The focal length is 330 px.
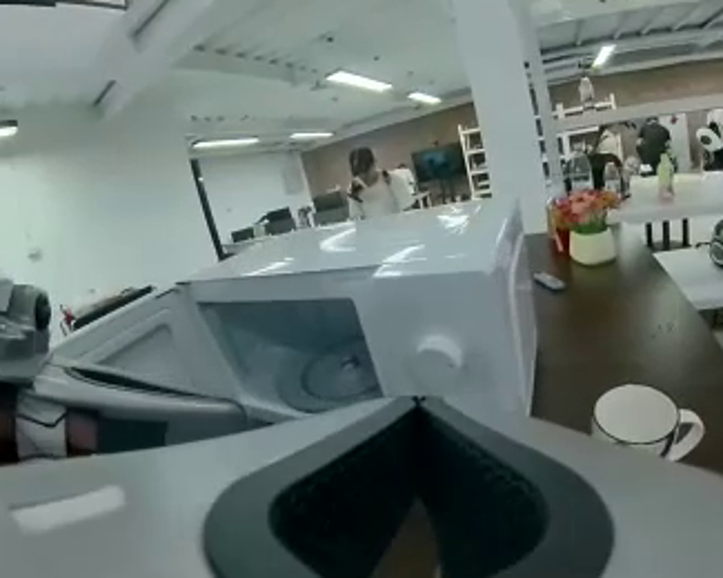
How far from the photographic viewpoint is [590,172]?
105.2cm

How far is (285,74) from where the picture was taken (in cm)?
321.2

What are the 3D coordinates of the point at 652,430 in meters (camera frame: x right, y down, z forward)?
(0.221, 0.121, 0.199)

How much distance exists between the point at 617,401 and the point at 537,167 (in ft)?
3.379

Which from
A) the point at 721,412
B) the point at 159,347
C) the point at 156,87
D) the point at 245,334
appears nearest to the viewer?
the point at 721,412

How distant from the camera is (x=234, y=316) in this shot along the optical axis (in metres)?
0.515

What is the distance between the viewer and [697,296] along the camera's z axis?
971 millimetres

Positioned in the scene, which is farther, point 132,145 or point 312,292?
point 132,145

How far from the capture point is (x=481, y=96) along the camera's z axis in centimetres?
102.8

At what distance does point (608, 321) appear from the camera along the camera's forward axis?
48.3 centimetres

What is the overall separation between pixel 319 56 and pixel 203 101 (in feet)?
5.061

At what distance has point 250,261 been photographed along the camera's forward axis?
0.471m

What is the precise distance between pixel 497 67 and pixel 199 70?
2.578 metres

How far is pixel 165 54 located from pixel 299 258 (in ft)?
8.272

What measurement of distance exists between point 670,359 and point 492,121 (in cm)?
99.7

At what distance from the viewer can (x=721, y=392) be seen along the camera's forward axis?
0.861ft

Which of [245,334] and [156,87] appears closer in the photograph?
[245,334]

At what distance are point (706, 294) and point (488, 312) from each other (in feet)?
4.931

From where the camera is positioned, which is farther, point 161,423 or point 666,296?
point 666,296

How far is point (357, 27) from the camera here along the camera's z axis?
2595 millimetres

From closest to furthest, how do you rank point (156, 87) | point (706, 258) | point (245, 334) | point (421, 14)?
point (245, 334) < point (706, 258) < point (421, 14) < point (156, 87)

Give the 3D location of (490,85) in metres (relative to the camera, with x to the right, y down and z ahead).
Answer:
(0.438, -0.718, 0.993)

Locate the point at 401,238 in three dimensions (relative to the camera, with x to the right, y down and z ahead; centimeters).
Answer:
(4.2, -5.3, 35.4)
